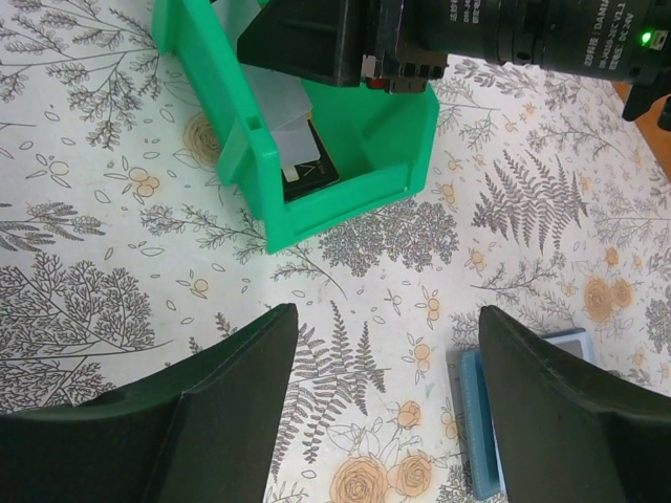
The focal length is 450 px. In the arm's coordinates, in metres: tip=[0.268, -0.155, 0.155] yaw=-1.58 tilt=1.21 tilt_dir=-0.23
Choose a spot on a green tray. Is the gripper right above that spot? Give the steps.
Green tray: at (375, 125)
Where the gripper would land: (270, 344)
Gap right in the image ≈ 0.048 m
Gap up in the image ≈ 0.142 m
Image right, in the arm's axes = (cos(yaw), sin(yaw)) = (cos(-1.58), sin(-1.58)) = (-0.009, -1.000)
Image up, in the arm's axes = (-sin(yaw), cos(yaw)) = (1.000, -0.009)
Move = gap right × image right + gap up × image up = 0.048 × (-0.009, -1.000) + 0.142 × (1.000, -0.009) = (0.142, -0.049) m
Target = tip + move = (0.268, -0.155) + (0.142, -0.049) = (0.410, -0.204) m
Length of the move = √(0.142² + (-0.049)²) = 0.150 m
Lined up (within 0.02 m)? 0.150 ≥ 0.02, so no
